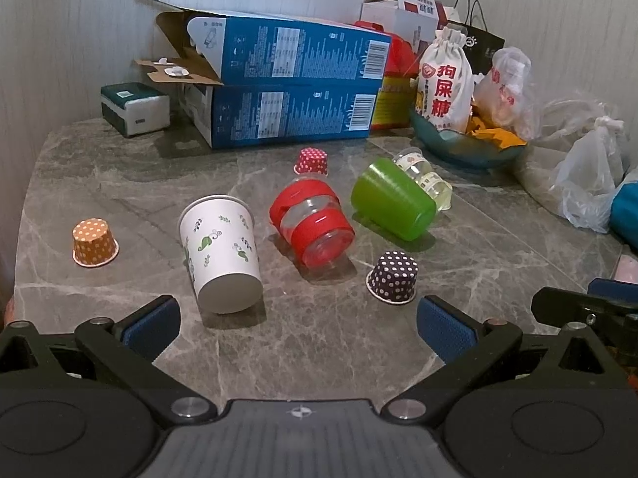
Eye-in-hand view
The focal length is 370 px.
farther target (the tissue box located at 136,109, the green plastic cup located at 391,200): tissue box
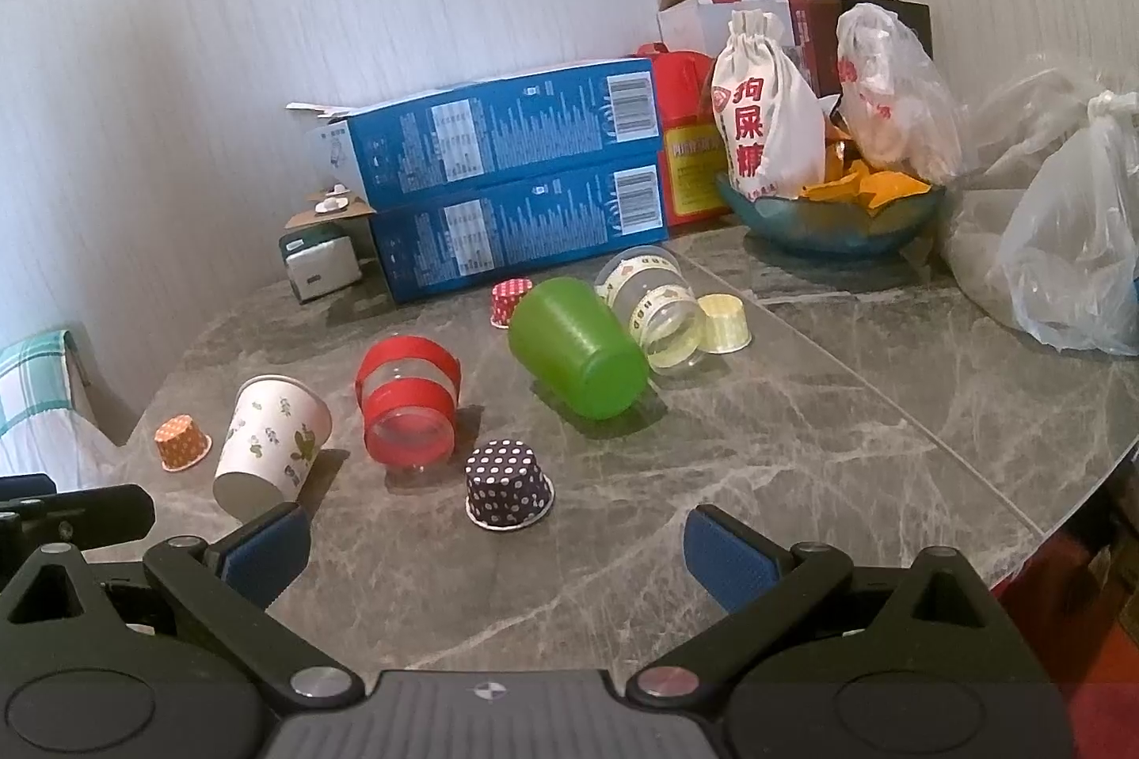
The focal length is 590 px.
farther target (the upside-down purple dotted paper cup located at 508,483, the green plastic cup located at 577,348): green plastic cup
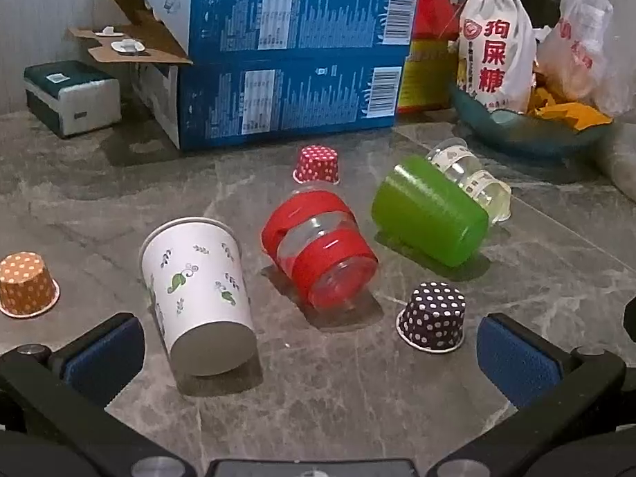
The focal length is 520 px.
farther target (the tissue pack located at 75,97, the green plastic cup located at 428,218): tissue pack
